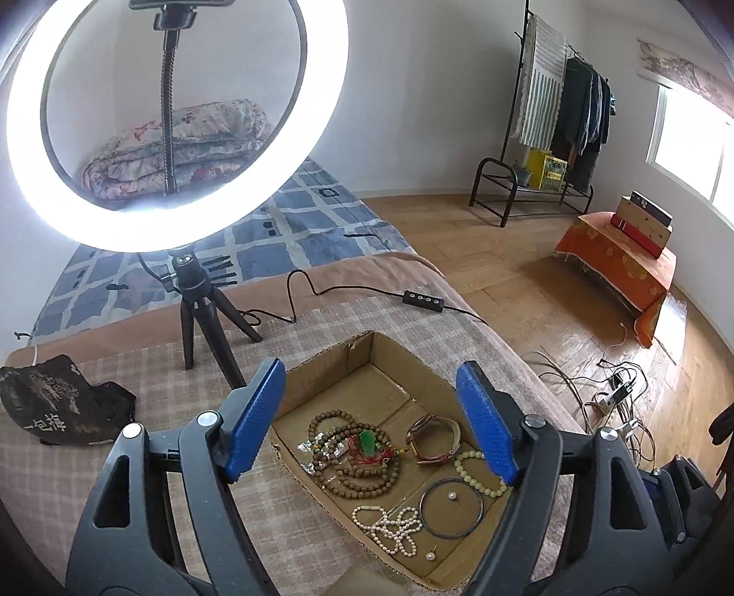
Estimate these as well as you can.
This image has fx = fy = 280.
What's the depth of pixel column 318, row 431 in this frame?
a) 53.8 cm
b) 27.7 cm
b) 27.7 cm
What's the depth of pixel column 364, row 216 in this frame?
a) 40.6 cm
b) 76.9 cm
b) 76.9 cm
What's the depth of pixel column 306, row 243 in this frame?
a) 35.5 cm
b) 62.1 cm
b) 62.1 cm
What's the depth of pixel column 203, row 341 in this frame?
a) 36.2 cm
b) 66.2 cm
a) 36.2 cm
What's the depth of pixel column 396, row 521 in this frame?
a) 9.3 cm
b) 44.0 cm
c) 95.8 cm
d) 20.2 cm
d) 20.2 cm
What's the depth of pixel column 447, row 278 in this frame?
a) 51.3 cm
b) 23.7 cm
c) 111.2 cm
c) 111.2 cm
